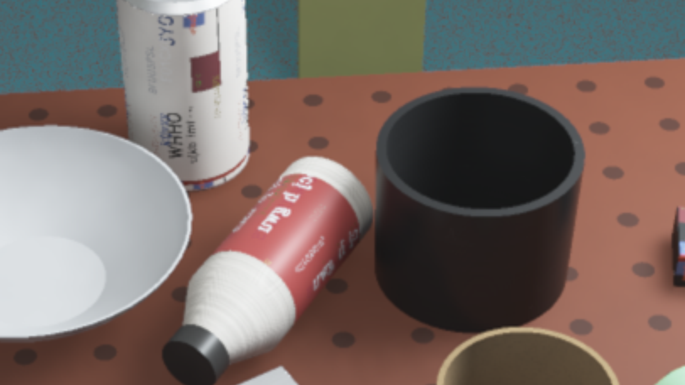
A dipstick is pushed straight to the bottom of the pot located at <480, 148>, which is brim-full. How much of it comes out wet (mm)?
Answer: 75
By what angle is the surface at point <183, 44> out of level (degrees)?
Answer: 90
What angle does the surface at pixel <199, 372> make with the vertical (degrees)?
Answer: 0
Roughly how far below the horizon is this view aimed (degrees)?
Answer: 40
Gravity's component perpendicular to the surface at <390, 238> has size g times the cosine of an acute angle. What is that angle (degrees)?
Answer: 89
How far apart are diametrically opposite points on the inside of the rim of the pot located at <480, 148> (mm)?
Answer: 92
